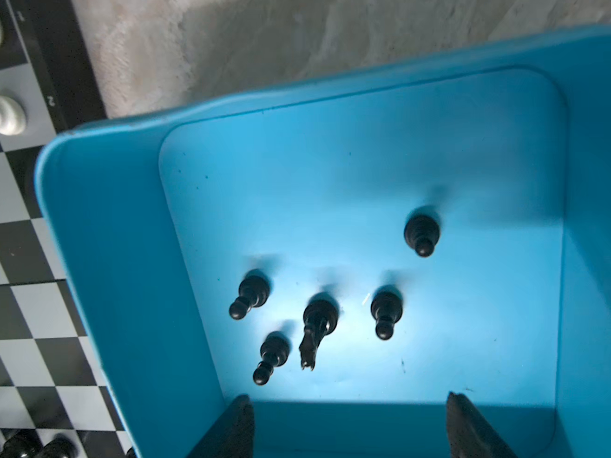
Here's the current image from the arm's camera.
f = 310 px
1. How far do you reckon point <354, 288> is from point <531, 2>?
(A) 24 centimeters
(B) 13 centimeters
B
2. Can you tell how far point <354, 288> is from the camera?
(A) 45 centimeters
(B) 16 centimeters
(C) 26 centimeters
B
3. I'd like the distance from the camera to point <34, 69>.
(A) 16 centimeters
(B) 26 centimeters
A
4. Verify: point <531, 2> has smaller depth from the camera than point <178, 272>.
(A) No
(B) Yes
B
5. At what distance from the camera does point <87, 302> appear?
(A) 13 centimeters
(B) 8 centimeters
A
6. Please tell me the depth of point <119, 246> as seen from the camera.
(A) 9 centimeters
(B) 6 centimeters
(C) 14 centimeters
C
